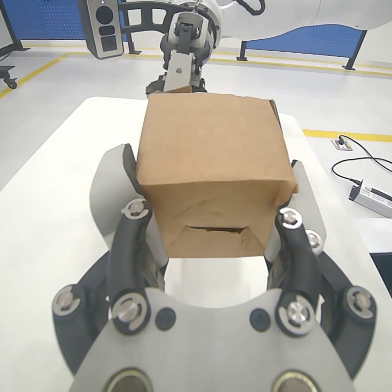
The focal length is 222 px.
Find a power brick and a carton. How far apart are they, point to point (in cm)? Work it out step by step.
Power brick: at (379, 197), depth: about 115.0 cm
Carton: at (210, 137), depth: about 11.8 cm
Offset across the image: about 90.1 cm
Depth offset = 115.0 - 11.8 = 103.2 cm
Distance = sqrt(offset across the image^2 + depth offset^2) = sqrt(90.1^2 + 103.2^2) = 137.0 cm
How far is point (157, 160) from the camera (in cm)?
10.6
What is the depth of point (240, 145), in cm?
11.4
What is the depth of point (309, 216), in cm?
9.5
